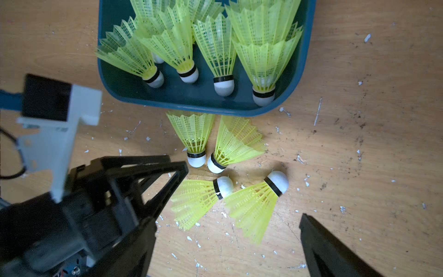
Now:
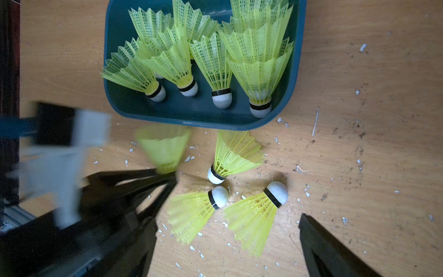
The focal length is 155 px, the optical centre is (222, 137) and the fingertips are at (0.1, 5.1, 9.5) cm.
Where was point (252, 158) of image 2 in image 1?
[255, 146]
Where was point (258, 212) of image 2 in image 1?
[258, 201]
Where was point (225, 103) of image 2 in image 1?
[228, 91]
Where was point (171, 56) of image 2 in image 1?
[173, 36]
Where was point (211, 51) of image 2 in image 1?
[215, 33]
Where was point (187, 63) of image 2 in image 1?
[188, 47]
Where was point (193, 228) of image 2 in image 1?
[195, 217]
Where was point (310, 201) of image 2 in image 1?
[309, 191]
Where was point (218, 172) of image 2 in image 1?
[218, 161]
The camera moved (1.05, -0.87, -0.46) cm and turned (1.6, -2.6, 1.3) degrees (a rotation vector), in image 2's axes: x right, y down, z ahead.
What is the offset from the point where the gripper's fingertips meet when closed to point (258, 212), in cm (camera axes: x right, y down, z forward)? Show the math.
Match in image 1: (258, 201)
Lens distortion: small
Corrected for the turn = (258, 201) rotated by (-1.6, 2.6, -1.3) degrees = (268, 206)
Parallax in x = 268 - 258 = 10 px
Pixels from centre = 268 - 222 = 46 px
Depth = (focal length * move right - pixels from centre * move ahead) / parallax = (155 * 1.05 - 46 * (-0.46)) / 10 = (162.75 - (-21.16)) / 10 = 183.91 / 10 = 18.4 cm
Right of the camera ≈ 4.3 cm
Down from the camera ≈ 8.3 cm
From the fingertips = (right, down, depth) - fingertips = (4.3, 8.3, 18.4) - (0.1, 5.1, 9.5) = (4.2, 3.2, 8.9) cm
Between the fingers? no
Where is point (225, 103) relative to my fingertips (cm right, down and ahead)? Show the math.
Match in image 1: (228, 91)
Lens distortion: small
Corrected for the turn = (228, 91) rotated by (-1.6, 2.6, -1.3) degrees = (234, 95)
Parallax in x = 234 - 225 = 9 px, too small to triangulate
Depth ≈ 20.2 cm
Right of the camera ≈ 0.4 cm
Down from the camera ≈ -4.1 cm
From the fingertips = (right, down, depth) - fingertips = (0.4, -4.1, 20.2) - (0.1, 5.1, 9.5) = (0.3, -9.2, 10.7) cm
Between the fingers? no
